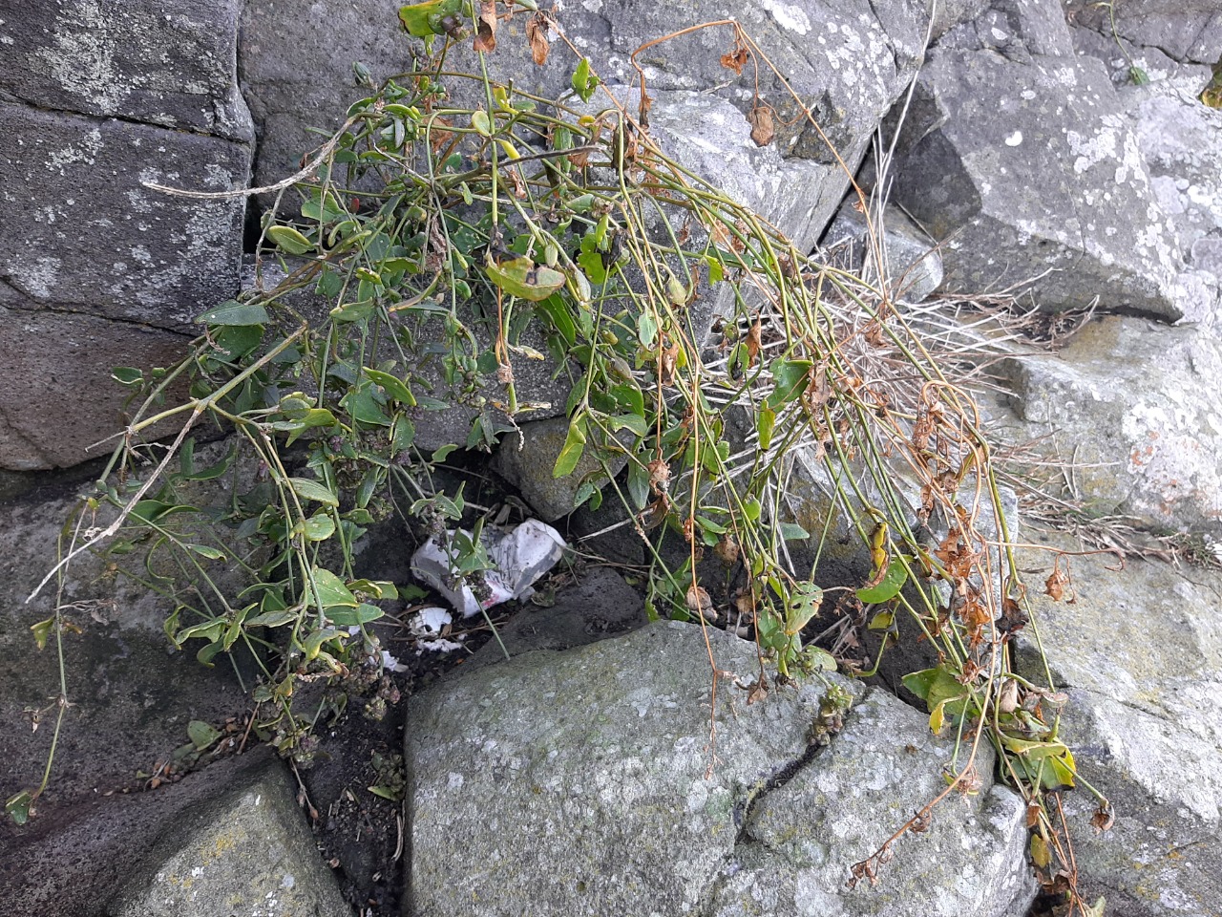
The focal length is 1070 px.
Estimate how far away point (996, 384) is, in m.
0.91
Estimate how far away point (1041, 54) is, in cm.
96.6
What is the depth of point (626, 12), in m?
0.72
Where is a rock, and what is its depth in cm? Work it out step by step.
Location: (1051, 213)
Opposite edges: (921, 74), (1176, 318)
Apparent size = √((1176 - 921)² + (318 - 74)²) = 353 px
Physical size ≈ 30.7 cm
Depth = focal length · physical size / apparent size = 1070 · 30.7 / 353 = 93.1 cm
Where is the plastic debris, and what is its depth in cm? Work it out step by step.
Location: (505, 558)
Opposite edges: (418, 579), (565, 546)
Apparent size = √((565 - 418)² + (579 - 546)²) = 151 px
Physical size ≈ 10.0 cm
Depth = focal length · physical size / apparent size = 1070 · 10.0 / 151 = 70.9 cm
